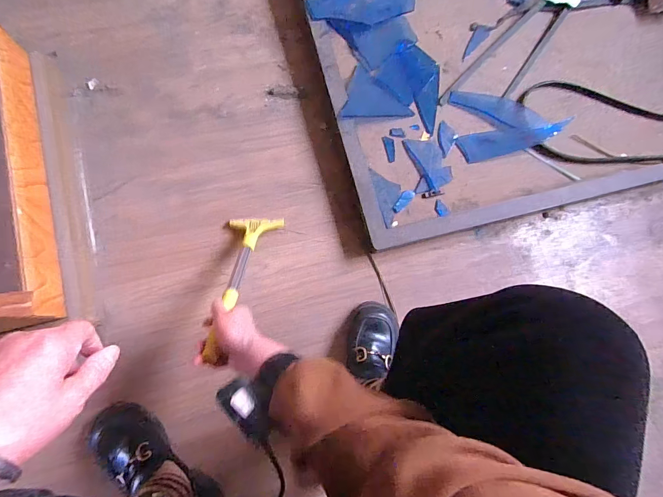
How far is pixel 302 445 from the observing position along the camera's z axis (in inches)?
13.21

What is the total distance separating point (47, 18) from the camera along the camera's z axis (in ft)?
2.20

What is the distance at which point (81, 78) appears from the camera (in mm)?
650

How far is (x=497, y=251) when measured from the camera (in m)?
0.69

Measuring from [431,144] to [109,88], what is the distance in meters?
0.61

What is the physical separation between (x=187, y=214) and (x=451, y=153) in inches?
20.25

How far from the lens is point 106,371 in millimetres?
266

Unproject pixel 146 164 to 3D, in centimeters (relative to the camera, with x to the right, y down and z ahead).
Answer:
(-32.5, -14.7, 62.5)

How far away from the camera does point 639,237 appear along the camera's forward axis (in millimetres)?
715

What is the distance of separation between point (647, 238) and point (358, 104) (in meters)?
0.63

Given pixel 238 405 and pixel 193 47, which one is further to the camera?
pixel 193 47

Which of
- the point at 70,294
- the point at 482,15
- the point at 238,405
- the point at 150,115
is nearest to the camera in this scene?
the point at 238,405

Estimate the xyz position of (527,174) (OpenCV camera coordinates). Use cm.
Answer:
(38.4, -14.4, 70.1)

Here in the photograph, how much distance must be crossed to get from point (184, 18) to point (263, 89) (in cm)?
21.4

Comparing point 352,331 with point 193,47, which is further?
point 193,47

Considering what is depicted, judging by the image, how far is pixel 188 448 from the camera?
56.6cm

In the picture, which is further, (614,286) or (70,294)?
(614,286)

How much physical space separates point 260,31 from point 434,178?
45.2 centimetres

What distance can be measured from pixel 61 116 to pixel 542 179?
87.5 cm

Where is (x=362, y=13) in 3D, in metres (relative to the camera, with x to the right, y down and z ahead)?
(0.058, -0.452, 0.689)

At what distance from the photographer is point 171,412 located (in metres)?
0.58

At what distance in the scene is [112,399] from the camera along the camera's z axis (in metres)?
0.56

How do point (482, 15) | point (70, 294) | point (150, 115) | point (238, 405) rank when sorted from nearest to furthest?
1. point (238, 405)
2. point (70, 294)
3. point (150, 115)
4. point (482, 15)
